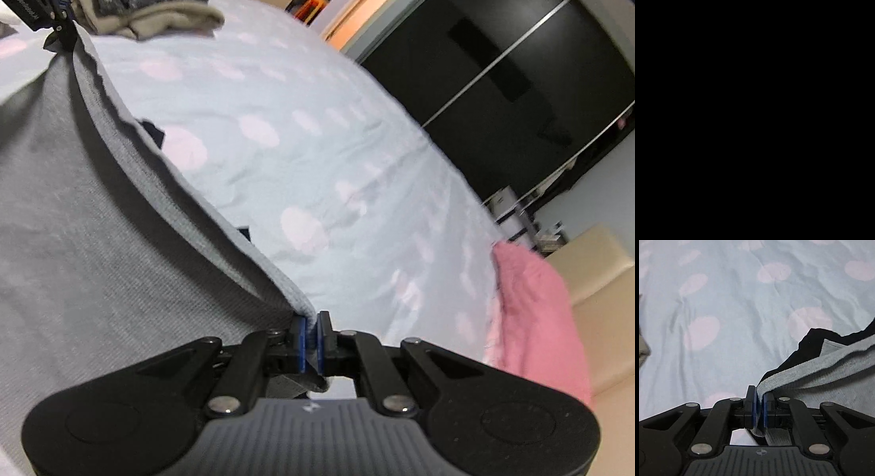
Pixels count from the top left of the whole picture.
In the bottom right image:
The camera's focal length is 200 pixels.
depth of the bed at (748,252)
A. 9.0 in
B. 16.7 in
B

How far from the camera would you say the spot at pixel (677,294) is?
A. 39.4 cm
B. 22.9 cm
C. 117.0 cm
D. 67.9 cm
A

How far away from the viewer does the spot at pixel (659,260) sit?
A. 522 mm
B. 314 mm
A

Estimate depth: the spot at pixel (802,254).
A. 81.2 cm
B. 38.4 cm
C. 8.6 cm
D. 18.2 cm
B

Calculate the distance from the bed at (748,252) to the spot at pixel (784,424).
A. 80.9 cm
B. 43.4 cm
B

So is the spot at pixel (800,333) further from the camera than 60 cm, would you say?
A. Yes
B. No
B

